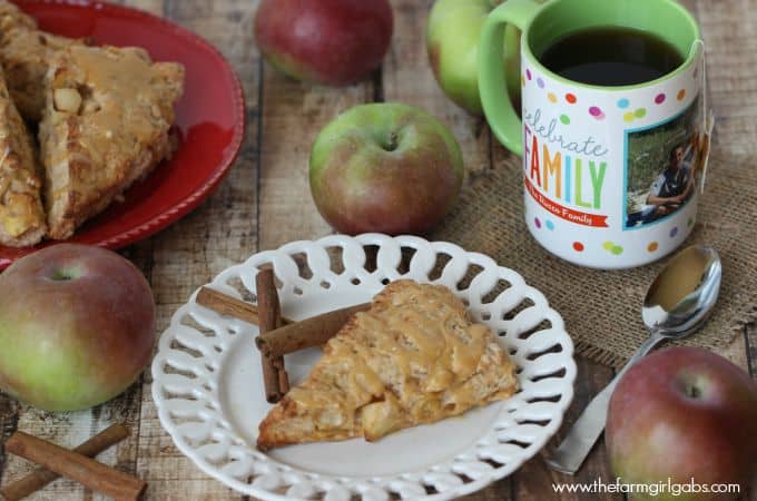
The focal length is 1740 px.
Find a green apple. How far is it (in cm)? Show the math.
Position in the image: (385, 170)
Edge pixels: (310, 175), (462, 166)
Apparent size = sqrt((462 - 310)^2 + (175 - 166)^2) = 152 px
Actual size: about 7.5 cm
Distance = focal length * actual size / apparent size = 1740 * 7.5 / 152 = 85.9 cm
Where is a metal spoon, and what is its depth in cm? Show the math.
Position in the image: (662, 323)
Edge pixels: (558, 470), (714, 249)
Apparent size = sqrt((714 - 558)^2 + (470 - 249)^2) = 271 px
Actual size: about 12.4 cm
Distance = focal length * actual size / apparent size = 1740 * 12.4 / 271 = 79.6 cm
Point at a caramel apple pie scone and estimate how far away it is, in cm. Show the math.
Position in the image: (393, 372)
Edge pixels: (259, 428), (491, 332)
Apparent size = sqrt((491 - 259)^2 + (428 - 332)^2) = 251 px
Actual size: about 10.8 cm
Distance = focal length * actual size / apparent size = 1740 * 10.8 / 251 = 74.9 cm
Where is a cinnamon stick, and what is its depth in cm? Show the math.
Position in the image: (285, 332)
Edge pixels: (198, 303), (334, 334)
Apparent size = sqrt((334 - 198)^2 + (334 - 303)^2) = 139 px
Actual size: about 6.3 cm
Distance = focal length * actual size / apparent size = 1740 * 6.3 / 139 = 78.9 cm
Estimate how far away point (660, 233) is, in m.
0.826
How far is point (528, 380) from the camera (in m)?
0.763
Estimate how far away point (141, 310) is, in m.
0.778
